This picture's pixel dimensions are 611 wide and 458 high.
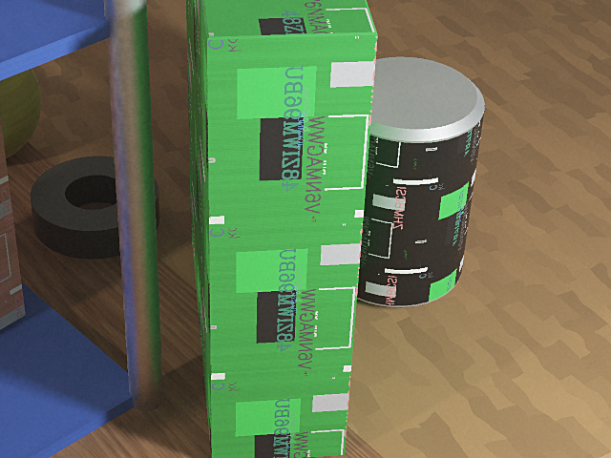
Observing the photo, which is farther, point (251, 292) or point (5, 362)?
point (5, 362)

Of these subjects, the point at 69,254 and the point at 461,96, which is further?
the point at 69,254

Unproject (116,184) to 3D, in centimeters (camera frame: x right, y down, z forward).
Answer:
(-7.7, -1.8, 53.6)

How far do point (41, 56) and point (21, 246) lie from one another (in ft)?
0.81

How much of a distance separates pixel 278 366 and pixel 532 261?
8.24 inches

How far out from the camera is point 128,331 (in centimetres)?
58.3

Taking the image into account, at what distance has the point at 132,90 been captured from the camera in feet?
1.65

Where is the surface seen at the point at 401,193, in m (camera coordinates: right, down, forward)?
(0.046, -0.017, 0.625)

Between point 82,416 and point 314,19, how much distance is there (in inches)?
9.12

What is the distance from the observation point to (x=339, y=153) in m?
0.49

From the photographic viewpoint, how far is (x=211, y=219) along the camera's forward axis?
0.50 meters

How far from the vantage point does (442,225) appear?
64.4cm

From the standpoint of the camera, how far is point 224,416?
568 mm

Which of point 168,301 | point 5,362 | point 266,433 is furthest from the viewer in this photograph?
point 168,301

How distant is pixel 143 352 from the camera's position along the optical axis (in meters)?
0.59

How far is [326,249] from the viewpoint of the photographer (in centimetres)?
51.7

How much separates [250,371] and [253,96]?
0.14 m
